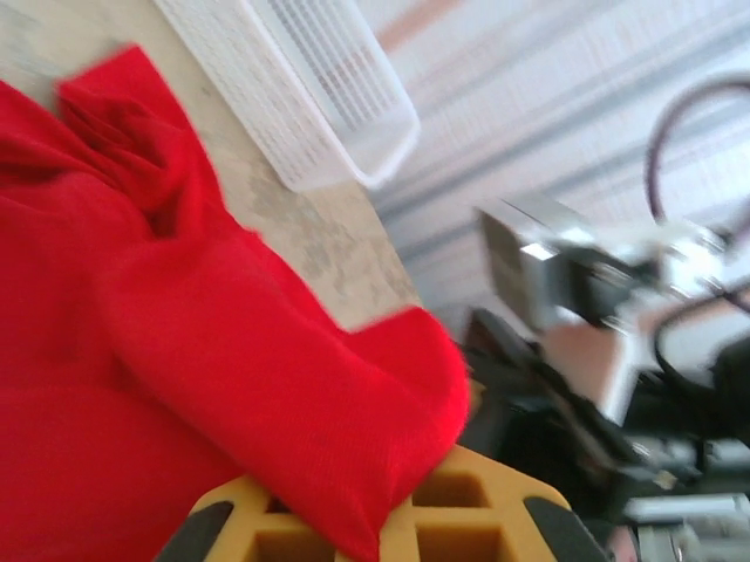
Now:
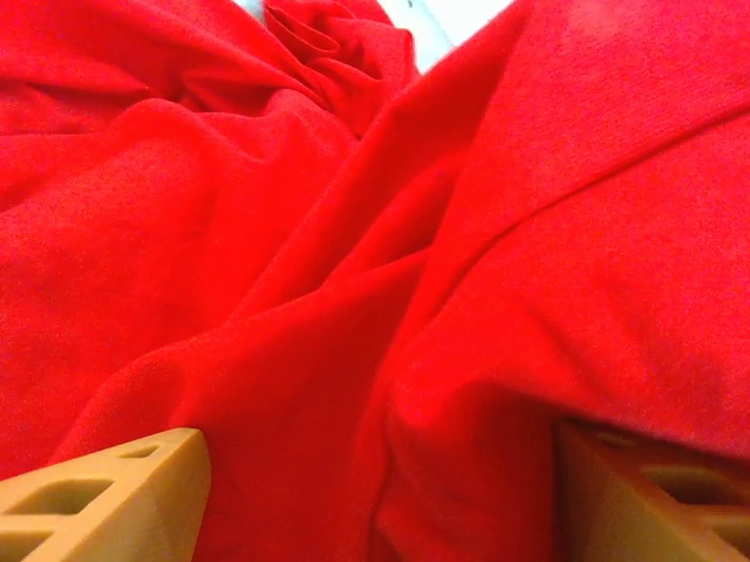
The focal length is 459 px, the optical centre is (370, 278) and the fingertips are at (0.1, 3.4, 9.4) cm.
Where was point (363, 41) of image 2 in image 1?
[154, 138]
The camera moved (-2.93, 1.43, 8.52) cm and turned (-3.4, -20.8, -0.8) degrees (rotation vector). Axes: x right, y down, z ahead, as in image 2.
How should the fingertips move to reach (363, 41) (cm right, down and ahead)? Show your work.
Same point in image 1: (154, 138)
Lens distortion: small
Without the rotation = (154, 138) rotated by (3.4, 20.8, 0.8) degrees = (334, 120)
Disparity in y = 120 − 41 = 79 px
Pixels from centre = 120 − 278 = -158 px
Depth = (focal length × move down − pixels from centre × move ahead) / disparity = (459 × 1.43 − (-158) × 8.52) / 79 = (656.37 − (-1346.16)) / 79 = 2002.53 / 79 = 25.3 cm
Right of the camera = (x − centre x) × depth / focal length = (363 − 370) × 25.3 / 459 = -0.4 cm
Down from the camera = (y − centre y) × depth / focal length = (41 − 278) × 25.3 / 459 = -13.1 cm
Offset = (right, down, depth) − fingertips = (-0.4, -13.1, 25.3) − (0.1, 3.4, 9.4) = (-0.5, -16.5, 15.9) cm
Between the fingers? no
